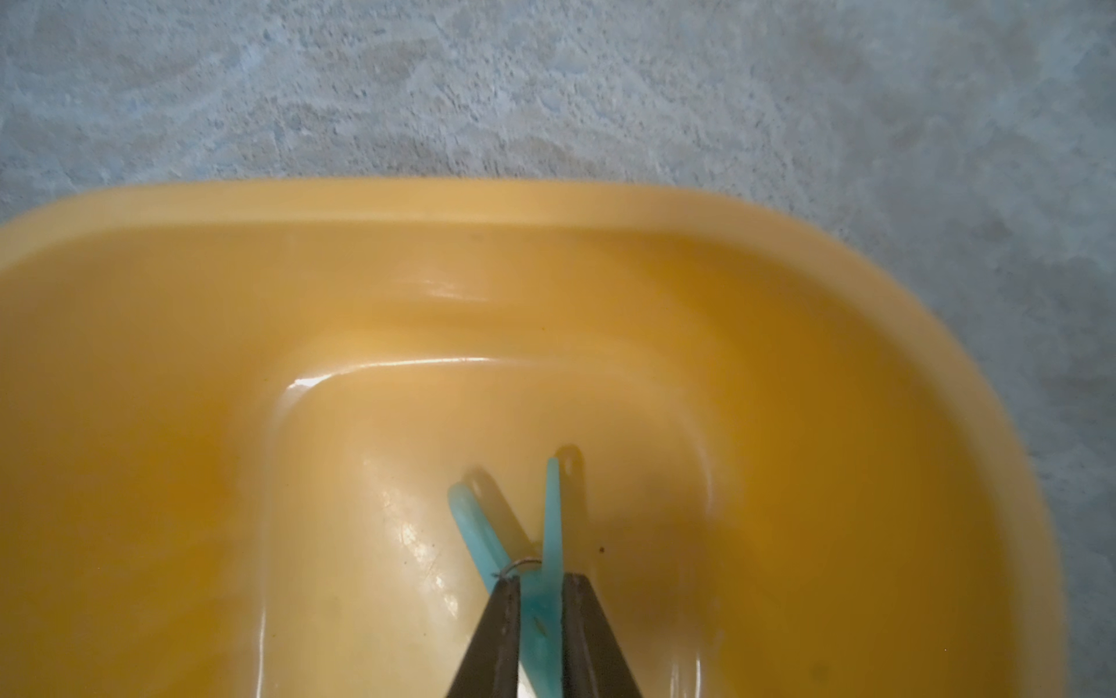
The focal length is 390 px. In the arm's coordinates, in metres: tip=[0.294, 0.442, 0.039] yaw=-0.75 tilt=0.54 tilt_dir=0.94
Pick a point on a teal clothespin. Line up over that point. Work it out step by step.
Teal clothespin: pixel (551, 514)
Where the gripper would land: (546, 574)
Error right in the image ≈ 0.001 m
Error up in the image ≈ 0.015 m
Image right, in the arm's axes = (cos(yaw), sin(yaw)) = (cos(-0.75), sin(-0.75)) = (0.732, -0.682)
Image up, in the arm's axes = (-sin(yaw), cos(yaw)) = (0.682, 0.732)
Move = error right × image right + error up × image up = 0.001 × (0.732, -0.682) + 0.015 × (0.682, 0.732) = (0.011, 0.010) m
Goal = tip + move = (0.294, 0.442) + (0.011, 0.010) = (0.305, 0.452) m
Length of the move = √(0.011² + 0.010²) = 0.015 m
Already lined up (within 0.02 m)? 0.015 < 0.02, so yes
